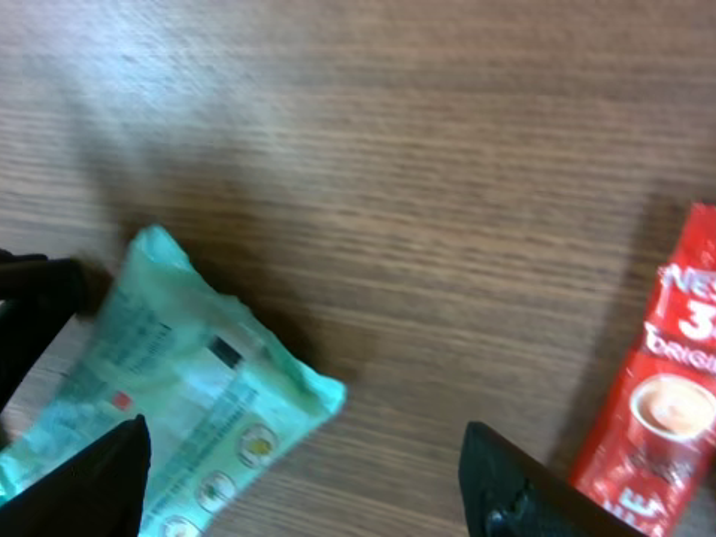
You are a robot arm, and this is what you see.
Would a sideways shift to the camera's left take the gripper away from or toward the package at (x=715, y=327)?
away from
If the image is cropped to the columns between its right edge and the package's center, is the green packet at (x=184, y=364)'s center inside the crop?
no
